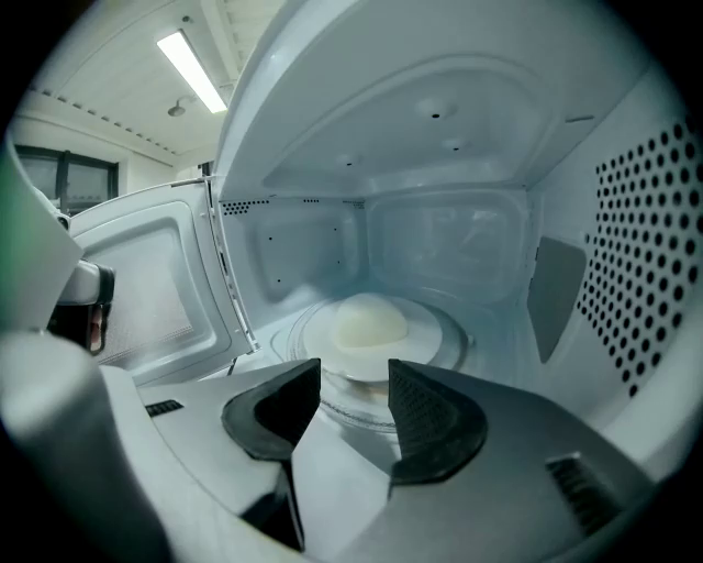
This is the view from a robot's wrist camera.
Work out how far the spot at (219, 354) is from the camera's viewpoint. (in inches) Somewhere near 7in.
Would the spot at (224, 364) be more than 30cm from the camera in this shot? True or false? False
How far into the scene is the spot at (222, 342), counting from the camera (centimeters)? Around 18cm.
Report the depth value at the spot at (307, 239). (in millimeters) Somewhere near 249mm.
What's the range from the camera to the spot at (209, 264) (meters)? 0.16m from the camera.
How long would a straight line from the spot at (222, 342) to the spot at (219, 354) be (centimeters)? Just about 2cm.
